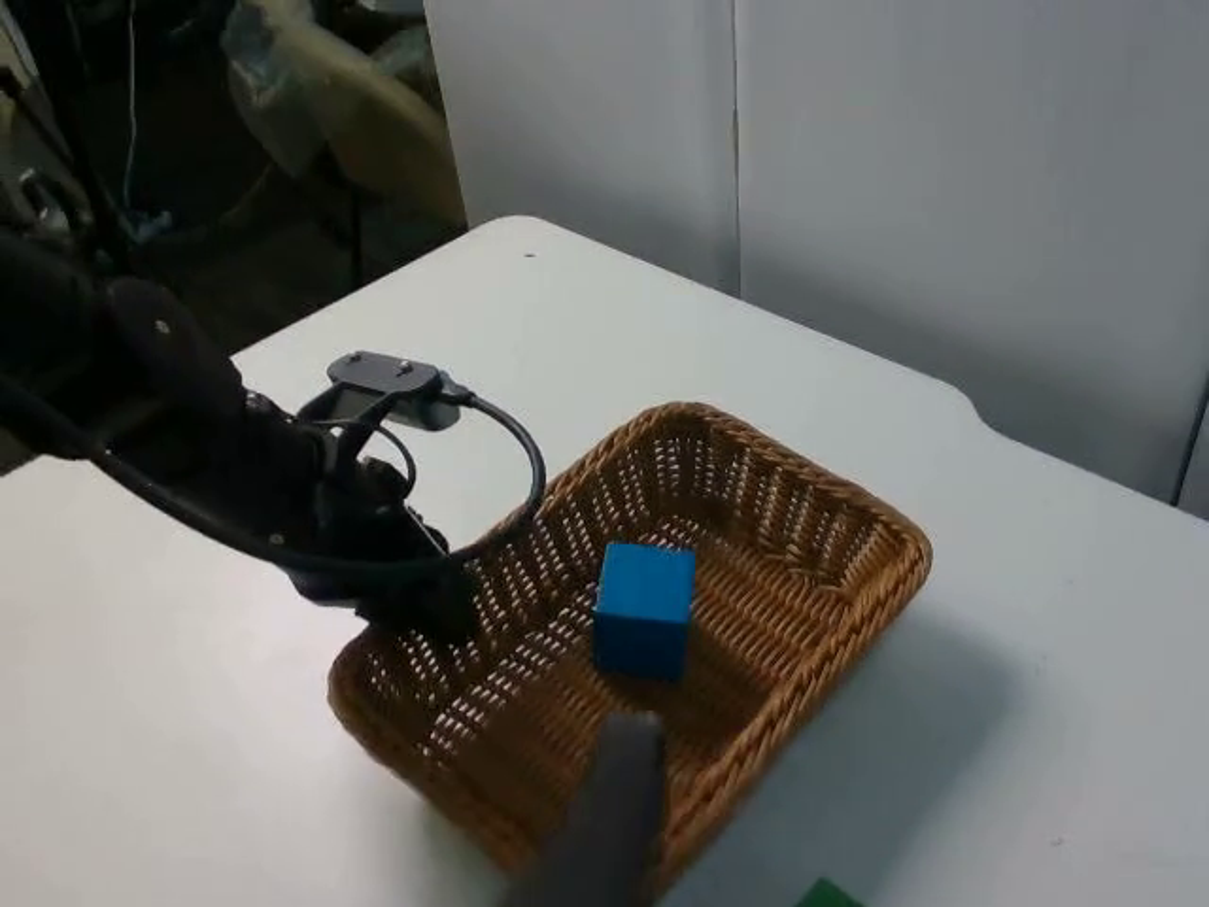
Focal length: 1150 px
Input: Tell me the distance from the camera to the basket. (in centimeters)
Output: 68.0 centimeters
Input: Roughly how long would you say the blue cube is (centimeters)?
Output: 7.4 centimeters
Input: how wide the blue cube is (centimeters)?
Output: 5.2 centimeters
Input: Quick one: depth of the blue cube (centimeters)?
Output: 61.4 centimeters
